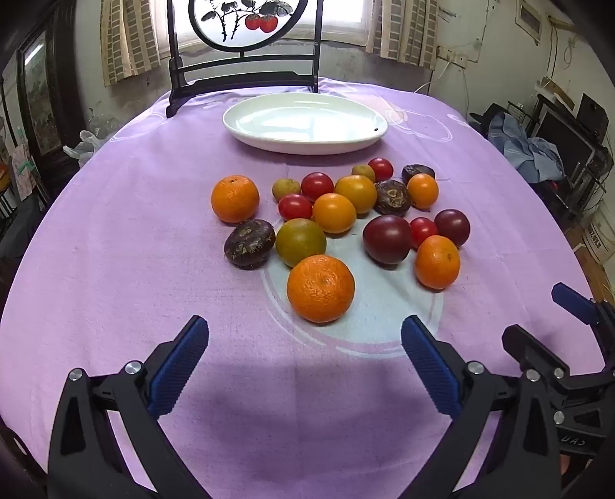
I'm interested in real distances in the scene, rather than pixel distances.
Euclidean point (447, 244)–point (227, 430):
207 millimetres
Euclidean point (355, 322)–point (396, 331):
32 millimetres
Euclidean point (346, 239)–point (386, 176):
108 millimetres
closer one (point (464, 108), point (447, 244)):
Point (447, 244)
